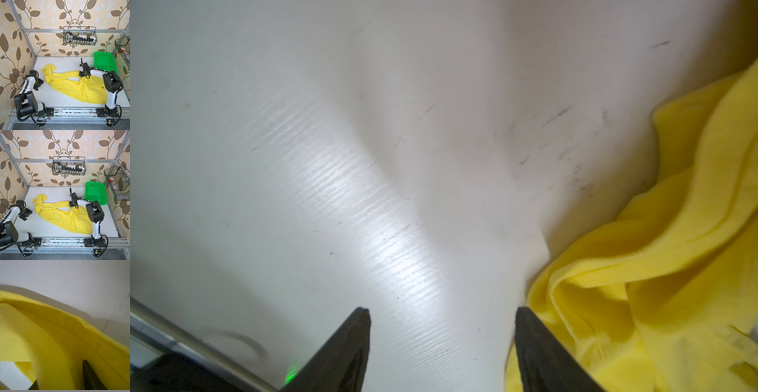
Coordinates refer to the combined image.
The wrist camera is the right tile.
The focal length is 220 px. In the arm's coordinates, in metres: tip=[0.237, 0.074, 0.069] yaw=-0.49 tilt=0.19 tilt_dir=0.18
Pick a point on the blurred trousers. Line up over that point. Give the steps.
Blurred trousers: pixel (673, 271)
Going straight down, the gripper lands at: (427, 240)
Error right in the picture ≈ 0.152 m
Error up in the picture ≈ -0.011 m
Picture right, in the arm's axes = (cos(yaw), sin(yaw)) = (cos(-0.49), sin(-0.49)) = (0.882, -0.471)
Picture up, in the arm's axes = (-sin(yaw), cos(yaw)) = (0.471, 0.882)
Move = error right * picture right + error up * picture up = 0.152 * (0.882, -0.471) + (-0.011) * (0.471, 0.882) = (0.129, -0.081) m
Goal = tip + move = (0.237, 0.074) + (0.129, -0.081) = (0.366, -0.007) m
Distance to move = sqrt(0.129^2 + (-0.081)^2) = 0.152 m
Lined up to begin with (within 0.02 m)? 0.152 >= 0.02, so no
